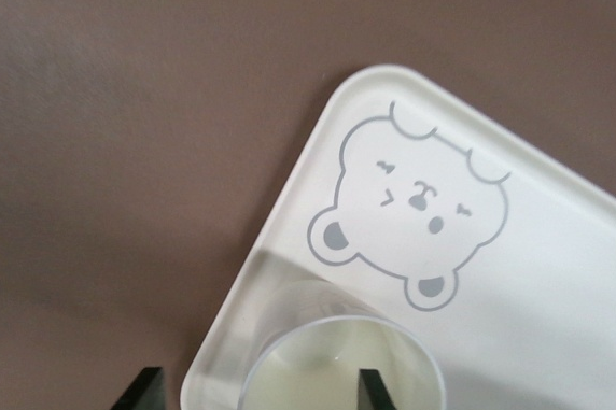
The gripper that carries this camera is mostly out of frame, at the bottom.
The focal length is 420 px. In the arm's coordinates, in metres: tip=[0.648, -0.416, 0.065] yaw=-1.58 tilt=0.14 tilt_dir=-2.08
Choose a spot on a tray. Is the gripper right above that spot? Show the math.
Tray: pixel (542, 279)
Spot straight below the gripper: (260, 399)
Gap right in the picture ≈ 0.167 m
Gap up in the picture ≈ 0.026 m
Picture right, in the arm's axes = (cos(yaw), sin(yaw)) = (cos(-1.58), sin(-1.58)) = (-0.009, -1.000)
Picture up, in the arm's axes = (-sin(yaw), cos(yaw)) = (1.000, -0.009)
Move = gap right × picture right + gap up × picture up = 0.167 × (-0.009, -1.000) + 0.026 × (1.000, -0.009) = (0.024, -0.167) m
Goal = tip + move = (0.648, -0.416) + (0.024, -0.167) = (0.672, -0.583) m
Distance to move = √(0.024² + (-0.167)²) = 0.169 m
Lined up (within 0.02 m)? 0.169 ≥ 0.02, so no
